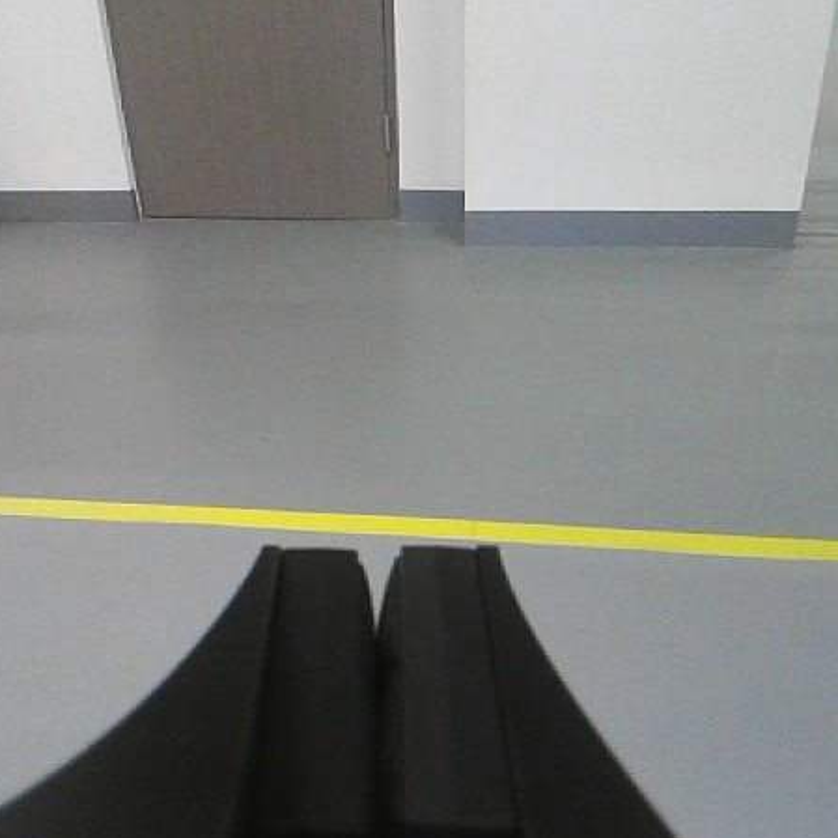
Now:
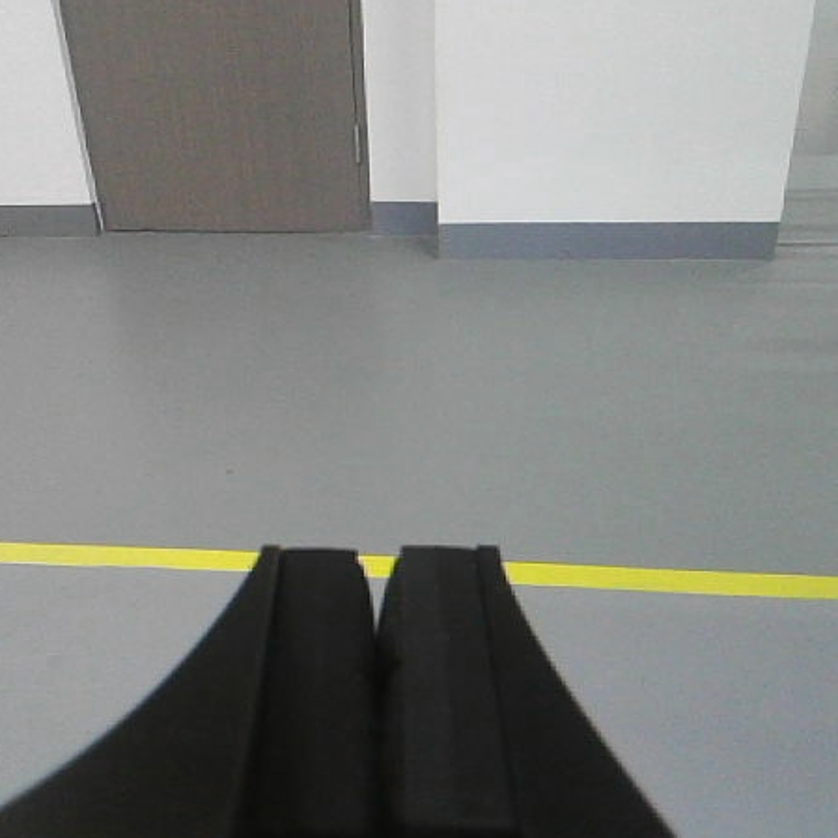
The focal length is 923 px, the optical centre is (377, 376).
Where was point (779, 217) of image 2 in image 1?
[800, 207]
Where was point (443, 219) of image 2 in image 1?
[469, 207]
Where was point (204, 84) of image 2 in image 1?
[241, 76]
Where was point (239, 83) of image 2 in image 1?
[275, 74]
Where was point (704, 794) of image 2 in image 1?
[708, 732]
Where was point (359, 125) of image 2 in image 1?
[390, 116]
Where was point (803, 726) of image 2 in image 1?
[804, 675]
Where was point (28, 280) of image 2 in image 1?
[71, 263]
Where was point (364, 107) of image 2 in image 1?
[395, 98]
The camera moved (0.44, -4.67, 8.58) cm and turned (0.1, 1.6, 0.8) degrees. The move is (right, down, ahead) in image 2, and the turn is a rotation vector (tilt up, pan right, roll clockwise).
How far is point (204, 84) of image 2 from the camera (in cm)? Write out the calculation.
In image 1: (241, 76)
Lens distortion: small
Corrected for the turn = (241, 76) rotated by (-0.1, -1.6, -0.8) degrees = (210, 79)
Disparity in x = 210 − 204 = 6 px, too small to triangulate
Estimated depth ≈ 283.2 cm
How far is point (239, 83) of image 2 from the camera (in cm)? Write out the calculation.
In image 1: (275, 74)
Lens distortion: small
Corrected for the turn = (275, 74) rotated by (-0.1, -1.6, -0.8) degrees = (245, 76)
Disparity in y = 76 − 83 = -7 px, too small to triangulate
Estimated depth ≈ 281.3 cm
